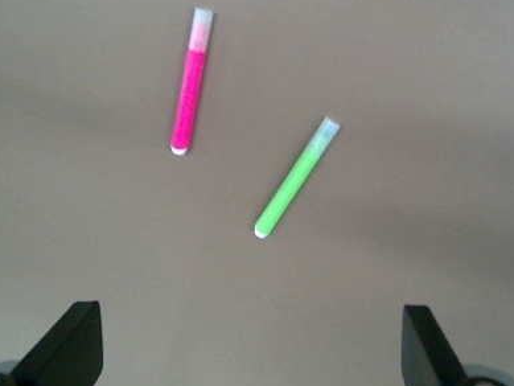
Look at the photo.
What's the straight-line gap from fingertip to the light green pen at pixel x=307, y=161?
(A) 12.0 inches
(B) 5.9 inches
A
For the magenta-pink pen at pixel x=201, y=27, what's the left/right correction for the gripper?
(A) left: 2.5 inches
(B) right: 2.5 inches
A
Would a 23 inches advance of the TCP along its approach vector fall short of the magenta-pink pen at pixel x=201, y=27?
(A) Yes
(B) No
B
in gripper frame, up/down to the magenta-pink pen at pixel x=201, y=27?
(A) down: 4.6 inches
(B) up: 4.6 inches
B
